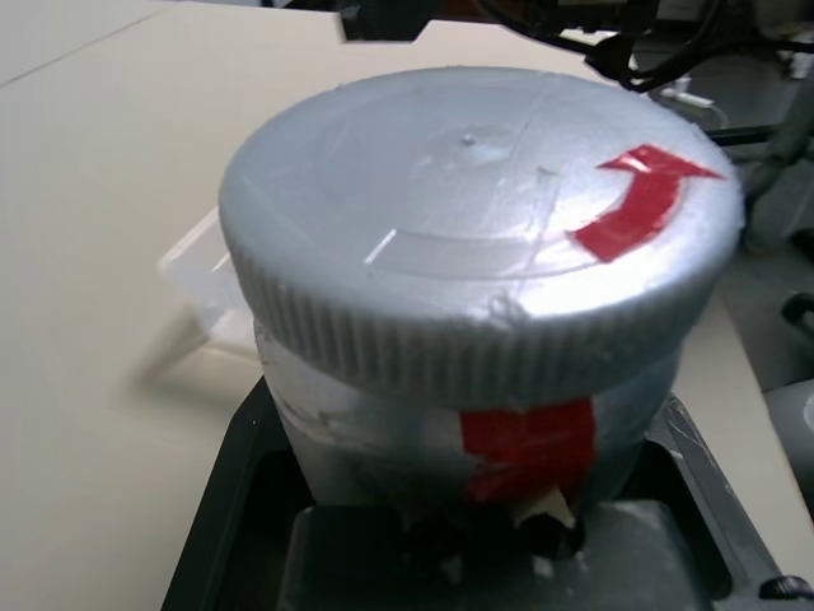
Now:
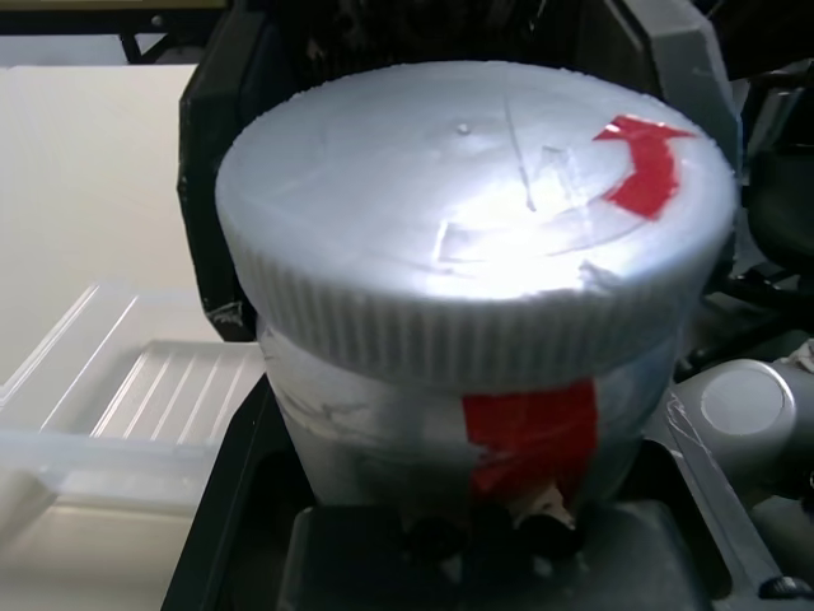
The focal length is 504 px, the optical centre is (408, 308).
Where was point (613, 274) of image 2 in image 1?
moved
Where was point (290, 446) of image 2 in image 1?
on the gripper
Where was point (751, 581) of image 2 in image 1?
on the gripper
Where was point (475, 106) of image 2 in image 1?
moved
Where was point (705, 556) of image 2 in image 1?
on the gripper
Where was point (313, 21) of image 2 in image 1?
out of view
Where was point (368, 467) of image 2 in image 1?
on the gripper
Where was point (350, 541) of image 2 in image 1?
on the gripper
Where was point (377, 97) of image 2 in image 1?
moved
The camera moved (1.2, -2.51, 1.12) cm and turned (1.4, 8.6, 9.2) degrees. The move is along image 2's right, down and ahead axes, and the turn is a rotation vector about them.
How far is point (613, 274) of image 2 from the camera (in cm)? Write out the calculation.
In image 1: it moved, so can't triangulate
Estimated depth ≈ 4.7 cm
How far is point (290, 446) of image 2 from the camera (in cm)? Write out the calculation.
In image 1: it moves with the camera, so can't triangulate
Estimated depth ≈ 7.9 cm
